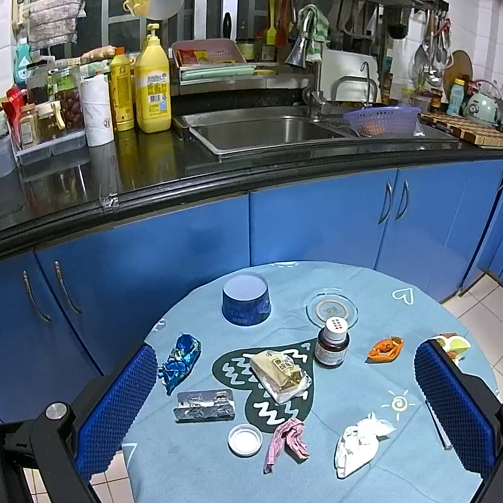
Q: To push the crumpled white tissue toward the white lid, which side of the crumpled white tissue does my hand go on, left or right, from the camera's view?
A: Right.
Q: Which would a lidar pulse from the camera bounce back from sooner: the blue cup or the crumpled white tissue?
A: The crumpled white tissue.
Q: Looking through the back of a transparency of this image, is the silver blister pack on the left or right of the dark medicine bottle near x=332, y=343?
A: Right.
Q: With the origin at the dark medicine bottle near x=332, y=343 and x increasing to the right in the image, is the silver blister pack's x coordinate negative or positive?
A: Negative.
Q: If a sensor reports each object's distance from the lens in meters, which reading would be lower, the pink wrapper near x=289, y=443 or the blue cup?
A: The pink wrapper.
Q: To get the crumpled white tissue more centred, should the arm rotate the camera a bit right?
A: Yes.
